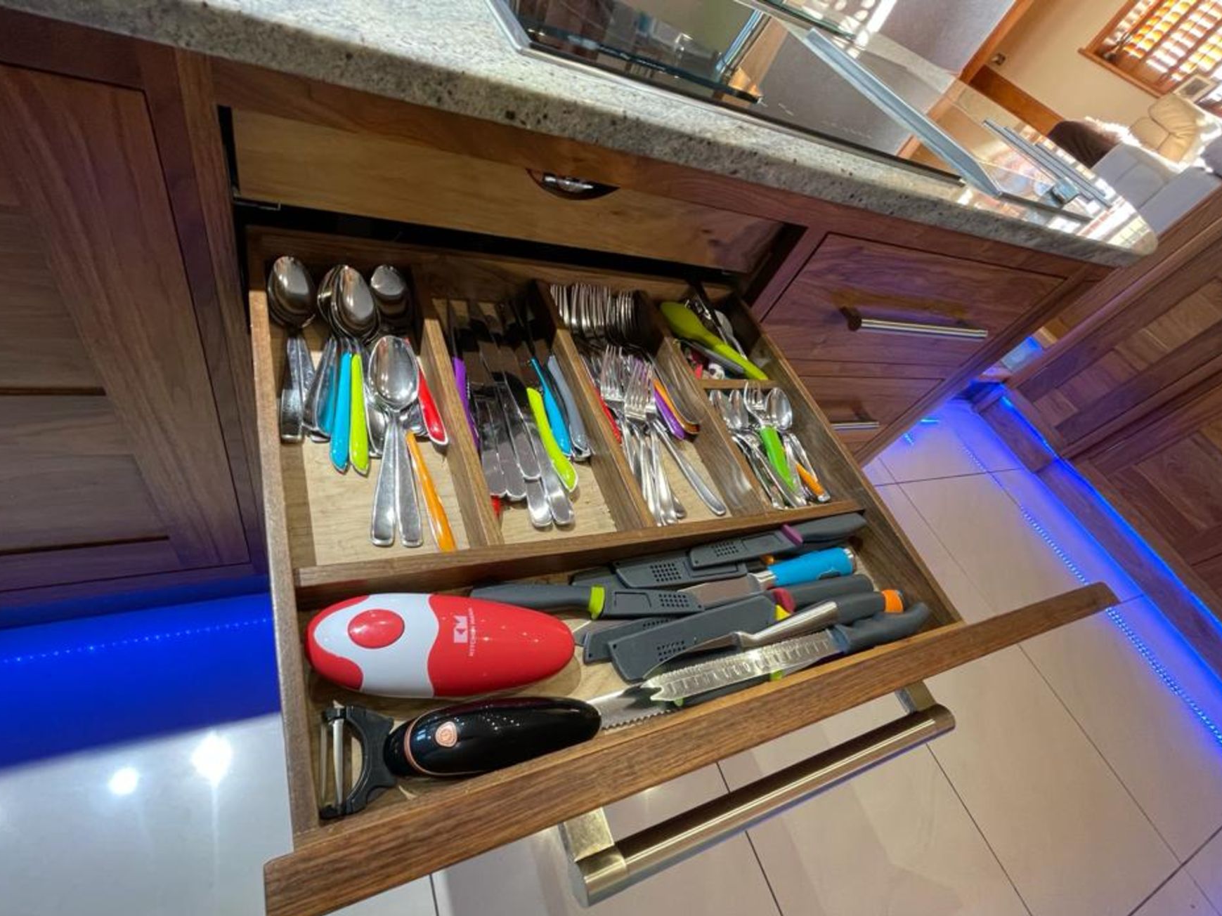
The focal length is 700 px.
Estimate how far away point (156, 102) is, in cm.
42.2
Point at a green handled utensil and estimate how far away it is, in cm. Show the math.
Position in the image: (548, 433)
Endpoints: (521, 363), (571, 489)
Size in pixels = √((571 − 521)² + (489 − 363)²) = 136 px
Real size ≈ 11.8 cm
Depth = focal length × real size ÷ size in pixels = 700 × 11.8 ÷ 136 = 60.7 cm
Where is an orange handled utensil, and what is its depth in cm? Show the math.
Position in the image: (431, 498)
Endpoints: (407, 432), (450, 551)
Size in pixels = √((450 − 407)² + (551 − 432)²) = 127 px
Real size ≈ 9.4 cm
Depth = focal length × real size ÷ size in pixels = 700 × 9.4 ÷ 127 = 51.8 cm
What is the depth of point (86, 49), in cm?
39.0
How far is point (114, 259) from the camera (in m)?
0.499
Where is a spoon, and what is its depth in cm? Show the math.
Position in the image: (394, 449)
Endpoints: (388, 334), (405, 546)
Size in pixels = √((405 − 388)² + (546 − 334)²) = 213 px
Real size ≈ 16.9 cm
Depth = focal length × real size ÷ size in pixels = 700 × 16.9 ÷ 213 = 55.5 cm
